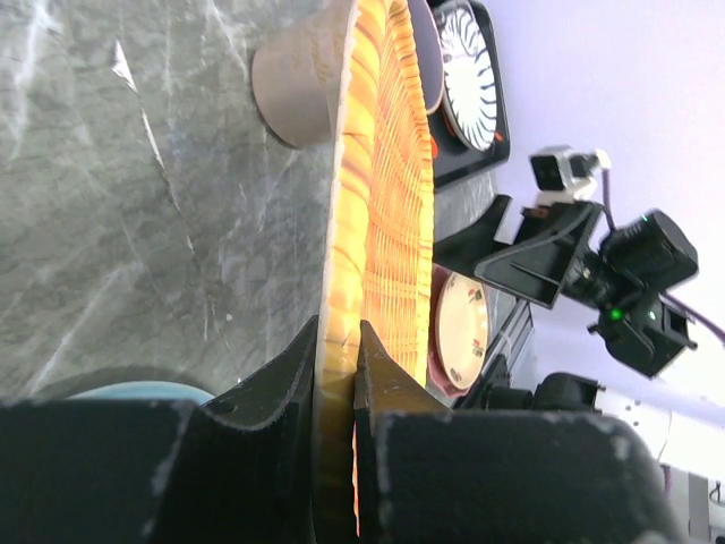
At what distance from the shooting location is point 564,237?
1.272ft

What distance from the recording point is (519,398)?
24.00 inches

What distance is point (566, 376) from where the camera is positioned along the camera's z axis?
588mm

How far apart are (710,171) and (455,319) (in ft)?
1.442

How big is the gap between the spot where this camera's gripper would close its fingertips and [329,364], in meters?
0.049

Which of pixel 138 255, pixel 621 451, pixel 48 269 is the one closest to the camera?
pixel 621 451

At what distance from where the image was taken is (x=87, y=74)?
0.232 m

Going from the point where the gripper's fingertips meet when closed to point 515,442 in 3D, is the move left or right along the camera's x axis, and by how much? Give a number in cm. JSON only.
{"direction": "right", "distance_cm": 1.7}

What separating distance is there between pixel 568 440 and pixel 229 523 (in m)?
0.040

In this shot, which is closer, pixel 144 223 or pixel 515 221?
pixel 144 223

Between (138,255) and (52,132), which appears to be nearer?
(52,132)

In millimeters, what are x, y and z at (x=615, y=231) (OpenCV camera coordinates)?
(257, -43, 443)

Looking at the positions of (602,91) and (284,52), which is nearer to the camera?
(284,52)

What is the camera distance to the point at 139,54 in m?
0.256

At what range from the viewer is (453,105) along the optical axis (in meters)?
0.587

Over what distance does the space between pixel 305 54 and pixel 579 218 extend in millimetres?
261

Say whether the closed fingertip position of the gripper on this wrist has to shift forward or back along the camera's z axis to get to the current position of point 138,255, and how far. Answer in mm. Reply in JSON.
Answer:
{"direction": "forward", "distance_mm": 102}

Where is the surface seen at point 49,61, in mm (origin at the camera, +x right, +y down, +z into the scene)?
(-155, -106, 219)

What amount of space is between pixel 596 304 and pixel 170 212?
0.417m

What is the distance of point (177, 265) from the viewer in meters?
0.270

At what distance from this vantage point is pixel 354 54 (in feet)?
0.390

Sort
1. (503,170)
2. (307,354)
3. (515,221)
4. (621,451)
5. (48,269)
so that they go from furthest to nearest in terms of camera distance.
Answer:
(503,170) → (515,221) → (48,269) → (307,354) → (621,451)

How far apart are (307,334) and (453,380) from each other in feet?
1.428

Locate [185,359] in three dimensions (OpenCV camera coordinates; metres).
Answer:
(-0.108, 0.052, 0.272)

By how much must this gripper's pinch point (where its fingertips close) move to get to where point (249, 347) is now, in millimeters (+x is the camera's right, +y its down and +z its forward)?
(-73, 33, 164)

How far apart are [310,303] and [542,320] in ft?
2.124

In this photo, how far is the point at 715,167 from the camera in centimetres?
62.7
